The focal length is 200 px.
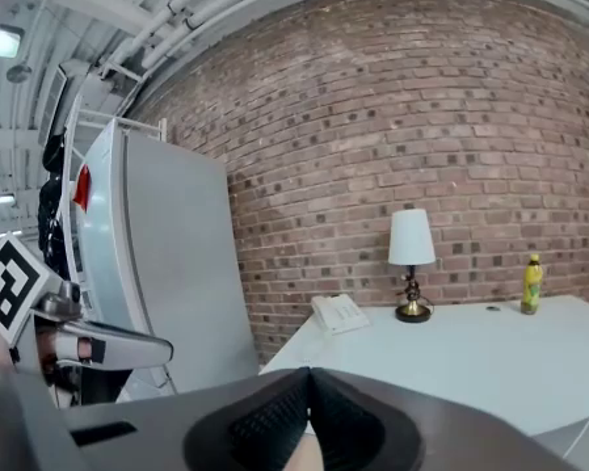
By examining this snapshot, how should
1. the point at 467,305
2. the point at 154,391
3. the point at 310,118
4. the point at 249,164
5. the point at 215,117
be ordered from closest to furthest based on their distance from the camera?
the point at 154,391
the point at 467,305
the point at 310,118
the point at 249,164
the point at 215,117

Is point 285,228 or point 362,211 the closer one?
point 362,211

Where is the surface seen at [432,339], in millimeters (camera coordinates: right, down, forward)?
(405, 296, 444)

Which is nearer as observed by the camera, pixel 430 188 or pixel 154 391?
pixel 154 391

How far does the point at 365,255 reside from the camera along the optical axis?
2.569 ft

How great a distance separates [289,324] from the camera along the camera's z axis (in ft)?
3.080

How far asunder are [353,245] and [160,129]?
4.660 ft

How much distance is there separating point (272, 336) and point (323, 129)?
3.488 ft

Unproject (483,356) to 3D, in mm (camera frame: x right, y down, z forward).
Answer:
(473, 286, 302)

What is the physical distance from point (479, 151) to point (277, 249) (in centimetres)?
98.8

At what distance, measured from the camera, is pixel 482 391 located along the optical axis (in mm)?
209

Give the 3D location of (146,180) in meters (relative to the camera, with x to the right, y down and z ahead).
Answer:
(-0.489, -0.195, 0.586)

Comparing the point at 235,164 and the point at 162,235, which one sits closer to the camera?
the point at 162,235

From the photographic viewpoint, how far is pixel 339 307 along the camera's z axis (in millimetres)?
686

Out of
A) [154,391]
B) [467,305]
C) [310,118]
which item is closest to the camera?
[154,391]

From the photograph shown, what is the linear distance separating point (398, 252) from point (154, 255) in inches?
31.29

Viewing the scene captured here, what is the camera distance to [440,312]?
1.928 feet

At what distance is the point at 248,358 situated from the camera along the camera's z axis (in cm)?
88.8

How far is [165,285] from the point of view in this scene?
597 millimetres

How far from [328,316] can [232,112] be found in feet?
3.774

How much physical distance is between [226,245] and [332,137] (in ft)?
2.229

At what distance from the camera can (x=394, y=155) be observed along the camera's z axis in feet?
2.387

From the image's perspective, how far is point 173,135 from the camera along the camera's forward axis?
4.096 feet
